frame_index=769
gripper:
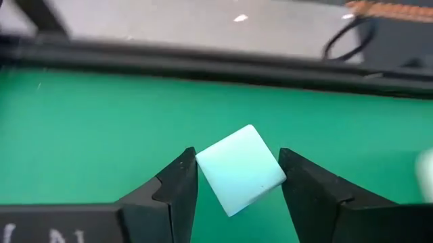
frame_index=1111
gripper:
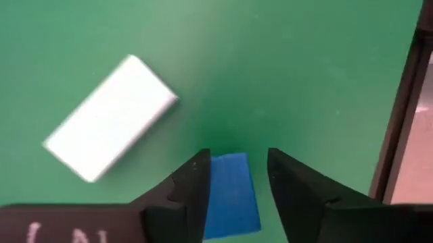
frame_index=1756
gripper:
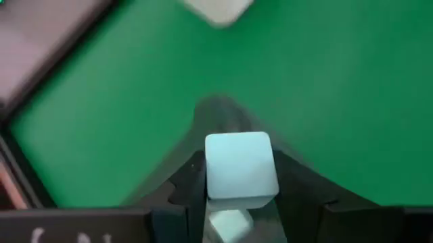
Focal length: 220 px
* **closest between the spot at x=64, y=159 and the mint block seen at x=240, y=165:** mint block seen at x=240, y=165
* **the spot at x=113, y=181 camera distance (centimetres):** 28.3
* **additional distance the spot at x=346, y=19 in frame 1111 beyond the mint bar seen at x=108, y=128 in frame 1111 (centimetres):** 2.2
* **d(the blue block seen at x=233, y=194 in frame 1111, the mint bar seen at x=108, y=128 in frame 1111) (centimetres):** 6.5
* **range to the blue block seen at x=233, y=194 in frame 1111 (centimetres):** 10.0
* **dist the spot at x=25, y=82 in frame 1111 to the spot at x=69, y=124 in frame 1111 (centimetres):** 4.1
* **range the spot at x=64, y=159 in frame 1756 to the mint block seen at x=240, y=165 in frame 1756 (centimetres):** 31.3
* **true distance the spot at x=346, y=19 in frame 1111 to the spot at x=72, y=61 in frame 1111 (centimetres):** 15.2
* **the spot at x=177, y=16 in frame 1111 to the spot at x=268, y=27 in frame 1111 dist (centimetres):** 5.0
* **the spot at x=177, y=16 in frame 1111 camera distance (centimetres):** 11.6
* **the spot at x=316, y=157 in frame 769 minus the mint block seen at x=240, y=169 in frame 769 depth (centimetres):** 7.5
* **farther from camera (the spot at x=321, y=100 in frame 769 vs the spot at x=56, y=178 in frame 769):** spot at x=321, y=100 in frame 769
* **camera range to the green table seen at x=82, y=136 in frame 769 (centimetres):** 15.2
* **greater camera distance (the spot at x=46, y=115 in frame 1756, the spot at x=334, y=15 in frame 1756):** spot at x=46, y=115 in frame 1756
